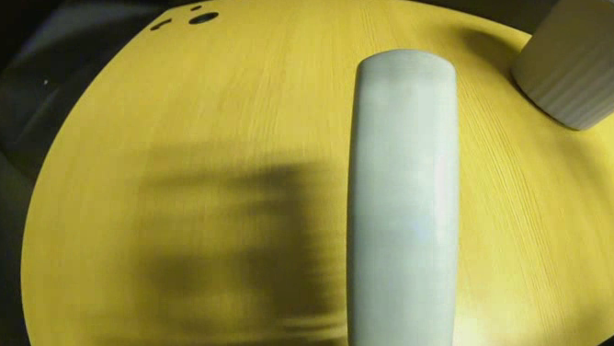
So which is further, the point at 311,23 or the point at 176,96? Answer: point at 311,23
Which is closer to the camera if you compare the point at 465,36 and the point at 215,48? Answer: point at 215,48
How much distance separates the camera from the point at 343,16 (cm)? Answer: 28.4
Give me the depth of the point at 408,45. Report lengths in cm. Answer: 26.8
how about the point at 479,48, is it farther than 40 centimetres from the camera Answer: No
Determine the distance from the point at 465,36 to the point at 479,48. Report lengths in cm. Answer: 2.8
